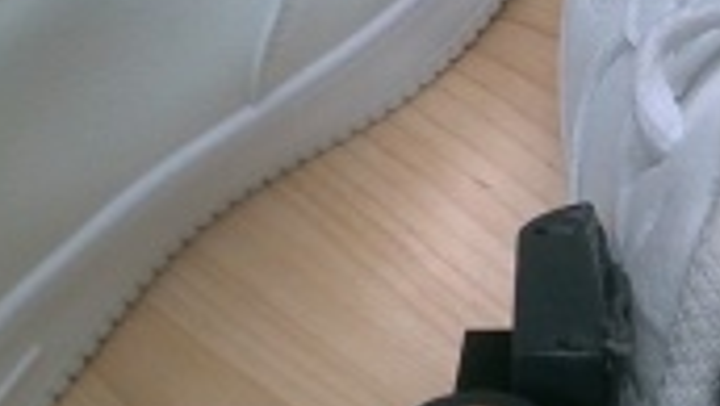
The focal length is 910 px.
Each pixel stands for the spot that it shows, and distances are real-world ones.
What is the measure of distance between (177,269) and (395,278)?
0.06m

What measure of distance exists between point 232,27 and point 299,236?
0.06 meters

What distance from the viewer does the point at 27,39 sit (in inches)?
7.06

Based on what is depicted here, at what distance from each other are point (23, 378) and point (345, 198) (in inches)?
3.16

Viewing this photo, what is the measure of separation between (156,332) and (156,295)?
10 millimetres

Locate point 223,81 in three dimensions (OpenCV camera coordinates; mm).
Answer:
(-28, -26, 208)

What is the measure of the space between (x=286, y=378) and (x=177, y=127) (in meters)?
0.06

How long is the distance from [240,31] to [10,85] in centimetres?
4.6

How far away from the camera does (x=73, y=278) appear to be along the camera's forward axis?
211 mm

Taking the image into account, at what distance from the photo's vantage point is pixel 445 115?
238mm

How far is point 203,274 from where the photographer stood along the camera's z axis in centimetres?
23.5

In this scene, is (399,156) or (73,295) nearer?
(73,295)

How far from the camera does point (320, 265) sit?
0.23 metres

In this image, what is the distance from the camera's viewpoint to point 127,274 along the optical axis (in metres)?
0.22

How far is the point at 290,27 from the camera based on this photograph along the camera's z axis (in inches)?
8.23

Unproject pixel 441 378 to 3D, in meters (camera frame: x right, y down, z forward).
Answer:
(0.018, 0.039, 0.200)

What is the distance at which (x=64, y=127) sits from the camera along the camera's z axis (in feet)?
0.63

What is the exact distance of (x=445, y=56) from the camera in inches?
9.46

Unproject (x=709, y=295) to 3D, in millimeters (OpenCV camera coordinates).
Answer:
(33, 9, 81)
